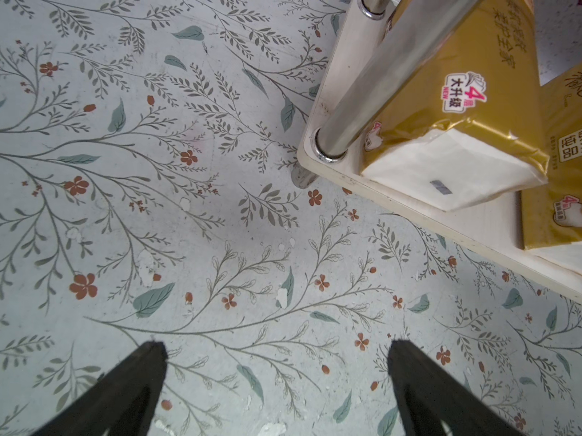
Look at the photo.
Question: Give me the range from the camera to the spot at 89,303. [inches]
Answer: 6.9 in.

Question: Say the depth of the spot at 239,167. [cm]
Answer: 23.2 cm.

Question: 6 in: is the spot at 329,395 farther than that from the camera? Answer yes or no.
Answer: Yes.

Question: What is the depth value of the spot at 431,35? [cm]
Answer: 9.9 cm.

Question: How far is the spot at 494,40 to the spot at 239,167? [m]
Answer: 0.194 m.

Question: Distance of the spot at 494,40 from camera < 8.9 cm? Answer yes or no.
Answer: No.

